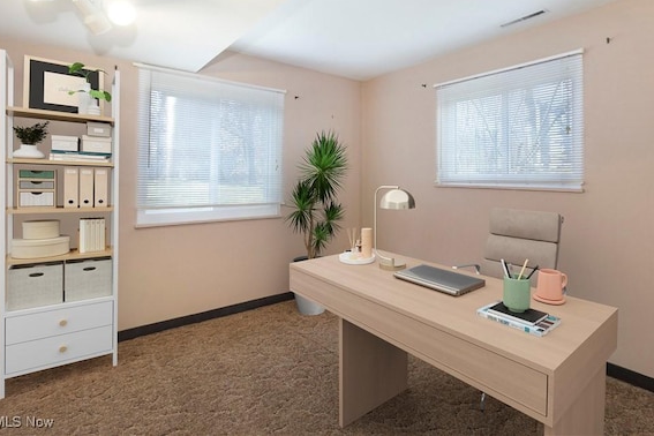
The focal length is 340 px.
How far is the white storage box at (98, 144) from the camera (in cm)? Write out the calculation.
Opposite edges: (80, 143), (111, 145)
Real size: about 22.5 cm
Size in pixels = sqrt((111 - 80)^2 + (145 - 143)^2) = 31 px
Depth = focal length * real size / size in pixels = 340 * 22.5 / 31 = 246.8 cm
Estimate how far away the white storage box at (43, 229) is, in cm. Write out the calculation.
Opposite edges: (22, 230), (60, 229)
Real size: about 25.2 cm
Size in pixels = sqrt((60 - 22)^2 + (230 - 229)^2) = 38 px
Depth = focal length * real size / size in pixels = 340 * 25.2 / 38 = 225.5 cm
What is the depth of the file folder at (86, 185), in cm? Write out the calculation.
Opposite edges: (86, 167), (86, 207)
Real size: about 27.7 cm
Size in pixels = 207 - 167 = 40 px
Depth = focal length * real size / size in pixels = 340 * 27.7 / 40 = 235.4 cm
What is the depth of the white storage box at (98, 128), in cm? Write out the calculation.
Opposite edges: (86, 128), (111, 130)
Real size: about 17.9 cm
Size in pixels = sqrt((111 - 86)^2 + (130 - 128)^2) = 25 px
Depth = focal length * real size / size in pixels = 340 * 17.9 / 25 = 243.4 cm
